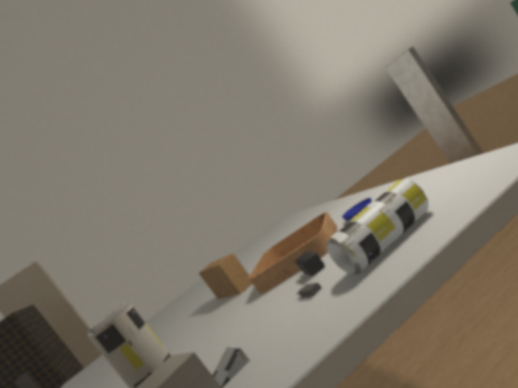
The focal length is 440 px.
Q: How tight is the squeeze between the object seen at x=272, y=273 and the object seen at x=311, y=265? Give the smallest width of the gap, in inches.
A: Approximately 0.5 inches
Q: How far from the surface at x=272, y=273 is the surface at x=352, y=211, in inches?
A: Approximately 8.3 inches
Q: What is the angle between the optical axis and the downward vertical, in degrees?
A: Approximately 88°
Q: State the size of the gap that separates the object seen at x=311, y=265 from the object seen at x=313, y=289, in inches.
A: Approximately 1.6 inches
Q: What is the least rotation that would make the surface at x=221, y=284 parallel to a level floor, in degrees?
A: Approximately 90°
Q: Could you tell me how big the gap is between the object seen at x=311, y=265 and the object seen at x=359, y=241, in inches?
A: Approximately 3.3 inches
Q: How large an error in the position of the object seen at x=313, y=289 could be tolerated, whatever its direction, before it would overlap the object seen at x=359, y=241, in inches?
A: Approximately 1.4 inches
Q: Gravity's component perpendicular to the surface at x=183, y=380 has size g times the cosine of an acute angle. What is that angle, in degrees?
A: Approximately 90°
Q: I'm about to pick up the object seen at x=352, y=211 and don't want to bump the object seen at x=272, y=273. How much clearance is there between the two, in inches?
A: Approximately 0.7 inches
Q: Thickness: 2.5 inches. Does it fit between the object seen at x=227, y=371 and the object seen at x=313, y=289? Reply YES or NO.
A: YES
